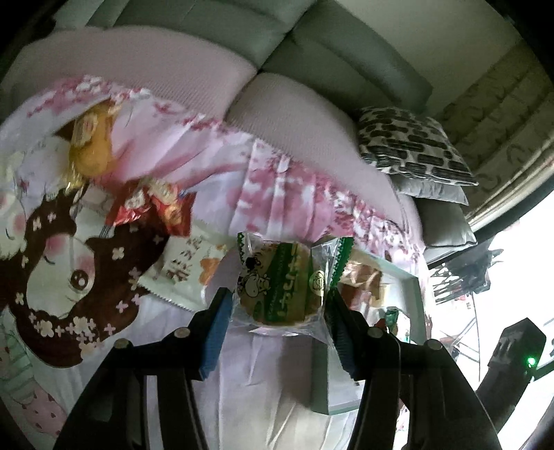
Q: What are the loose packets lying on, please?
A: A pink patterned cloth
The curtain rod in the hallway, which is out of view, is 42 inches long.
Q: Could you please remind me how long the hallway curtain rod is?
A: 42 inches
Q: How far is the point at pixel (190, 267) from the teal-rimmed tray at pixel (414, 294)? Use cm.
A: about 44.9 cm
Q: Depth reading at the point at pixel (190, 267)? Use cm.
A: about 17.7 cm
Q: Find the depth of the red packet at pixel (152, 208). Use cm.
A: about 15.5 cm
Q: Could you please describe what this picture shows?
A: A black gripper holds a shiny packet above a pink patterned cloth, with other packets and a tray of items nearby.
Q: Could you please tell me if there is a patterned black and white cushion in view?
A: Yes, there is a black and white patterned cushion.
